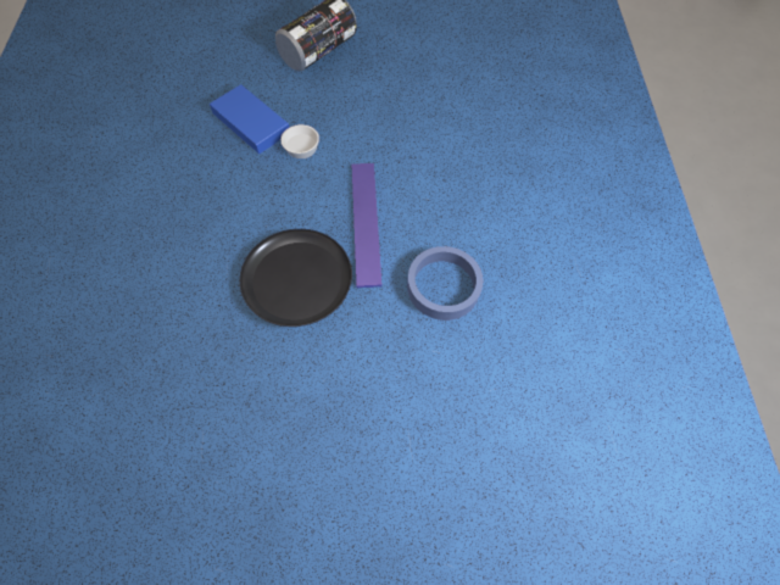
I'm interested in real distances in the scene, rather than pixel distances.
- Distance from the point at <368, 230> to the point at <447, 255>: 11.1 centimeters
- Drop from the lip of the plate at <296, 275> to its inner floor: 1.1 centimeters
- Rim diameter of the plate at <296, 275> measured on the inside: 13.7 centimeters
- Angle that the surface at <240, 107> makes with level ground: 0°
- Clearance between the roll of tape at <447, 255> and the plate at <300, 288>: 6.9 centimeters
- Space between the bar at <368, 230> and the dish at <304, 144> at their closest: 5.7 centimeters
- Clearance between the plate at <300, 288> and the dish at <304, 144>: 12.5 centimeters
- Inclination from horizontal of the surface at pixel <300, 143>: 0°
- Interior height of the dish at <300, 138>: 1.3 centimeters
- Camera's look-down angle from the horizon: 63°
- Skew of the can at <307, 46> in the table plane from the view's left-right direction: 48°
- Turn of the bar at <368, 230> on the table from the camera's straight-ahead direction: 6°
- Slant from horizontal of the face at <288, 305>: 0°
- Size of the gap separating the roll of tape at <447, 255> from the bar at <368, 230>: 3.2 centimeters
